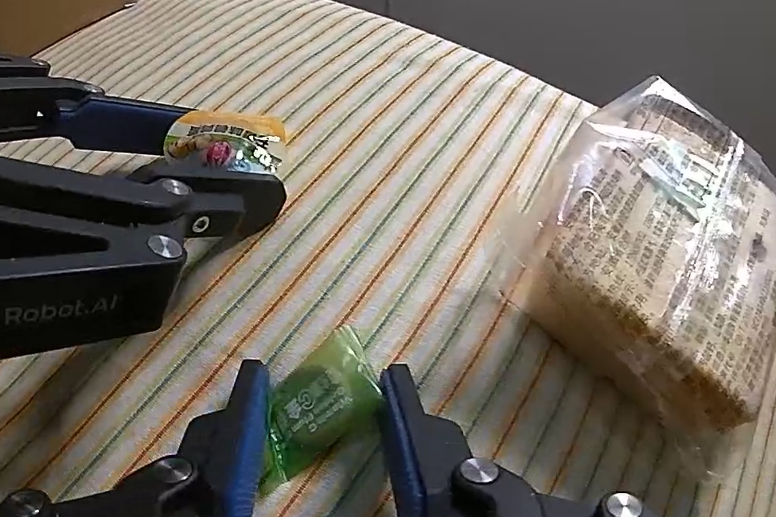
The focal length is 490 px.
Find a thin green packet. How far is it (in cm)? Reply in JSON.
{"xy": [330, 396], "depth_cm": 11.4}
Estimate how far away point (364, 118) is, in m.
0.188
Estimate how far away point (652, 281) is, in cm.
10.4
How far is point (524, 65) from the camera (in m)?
0.521
